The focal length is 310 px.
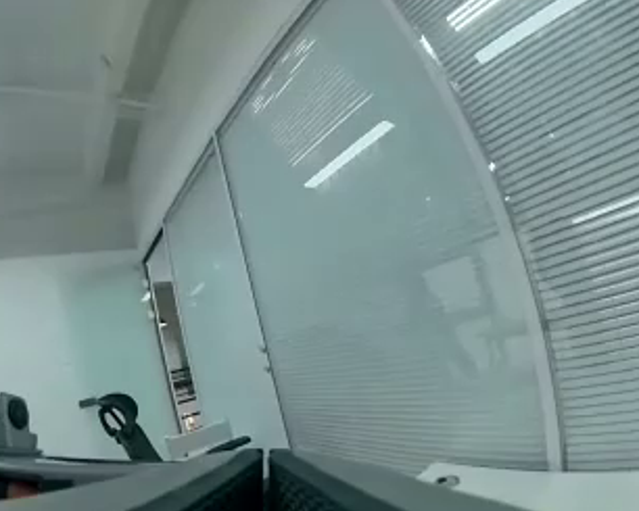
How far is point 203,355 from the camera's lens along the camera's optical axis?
6.237 feet

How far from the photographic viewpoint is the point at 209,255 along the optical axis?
1.76m

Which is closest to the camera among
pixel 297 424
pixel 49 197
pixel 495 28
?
pixel 495 28

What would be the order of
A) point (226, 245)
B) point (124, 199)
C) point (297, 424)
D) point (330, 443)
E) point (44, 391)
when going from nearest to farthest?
point (330, 443) → point (297, 424) → point (226, 245) → point (44, 391) → point (124, 199)

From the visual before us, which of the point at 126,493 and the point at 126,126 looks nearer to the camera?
the point at 126,493

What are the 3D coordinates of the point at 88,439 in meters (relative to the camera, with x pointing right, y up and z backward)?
(-1.961, -1.576, -2.011)

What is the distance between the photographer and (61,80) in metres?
1.84

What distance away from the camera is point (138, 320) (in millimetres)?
2734

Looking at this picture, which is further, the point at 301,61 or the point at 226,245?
the point at 226,245

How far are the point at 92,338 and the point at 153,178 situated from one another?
1.58 meters

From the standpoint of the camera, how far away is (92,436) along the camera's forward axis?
204.0cm

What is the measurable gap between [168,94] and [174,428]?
2955 mm

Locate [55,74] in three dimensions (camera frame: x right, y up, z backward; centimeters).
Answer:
(-194.7, 146.5, -176.7)

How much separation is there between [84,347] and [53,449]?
958mm

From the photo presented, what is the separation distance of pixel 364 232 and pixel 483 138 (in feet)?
1.39

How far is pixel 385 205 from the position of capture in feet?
3.04

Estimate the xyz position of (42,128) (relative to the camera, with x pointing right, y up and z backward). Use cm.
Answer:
(-241.8, 122.3, -212.3)

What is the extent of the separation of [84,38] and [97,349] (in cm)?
258.6

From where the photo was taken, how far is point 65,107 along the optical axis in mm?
2085

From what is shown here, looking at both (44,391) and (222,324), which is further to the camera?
(44,391)

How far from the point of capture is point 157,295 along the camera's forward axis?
2897mm

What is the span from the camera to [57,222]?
255.0 cm

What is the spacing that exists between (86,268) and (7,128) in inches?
59.49
